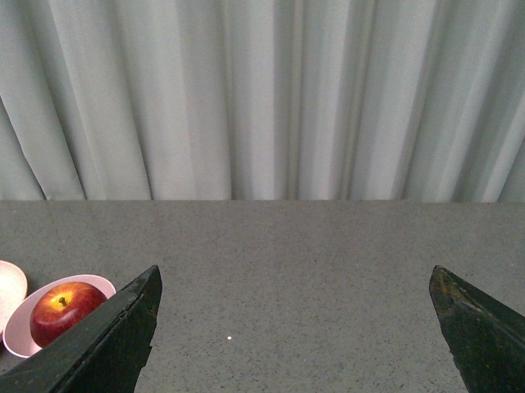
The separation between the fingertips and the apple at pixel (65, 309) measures 14 in.
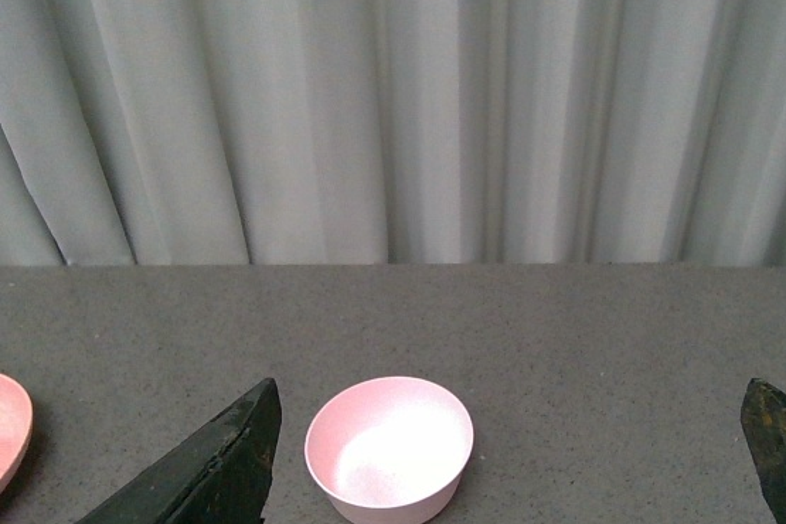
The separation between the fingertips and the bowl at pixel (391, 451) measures 14 in.
